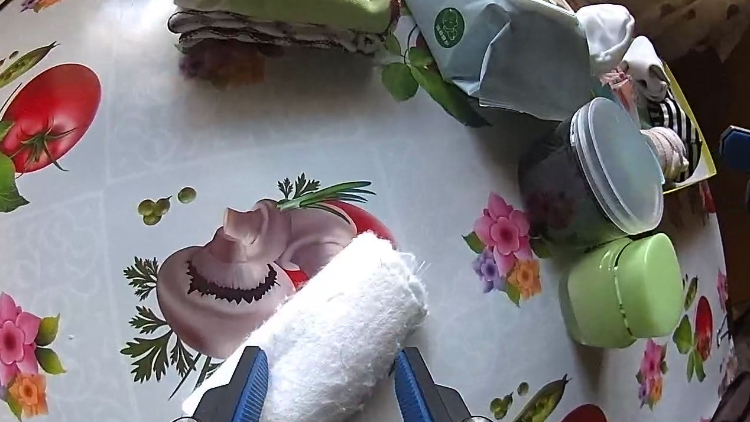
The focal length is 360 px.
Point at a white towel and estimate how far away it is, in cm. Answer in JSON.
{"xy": [335, 338], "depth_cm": 12.2}
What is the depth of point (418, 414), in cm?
8.9
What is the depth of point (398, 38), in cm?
18.5
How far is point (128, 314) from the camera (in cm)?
13.1
